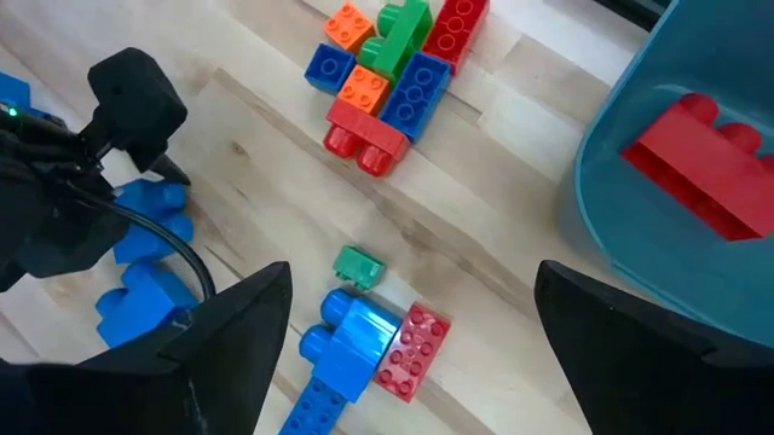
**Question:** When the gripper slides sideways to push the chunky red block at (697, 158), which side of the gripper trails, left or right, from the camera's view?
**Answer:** left

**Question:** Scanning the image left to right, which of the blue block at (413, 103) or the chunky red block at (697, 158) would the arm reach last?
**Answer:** the chunky red block

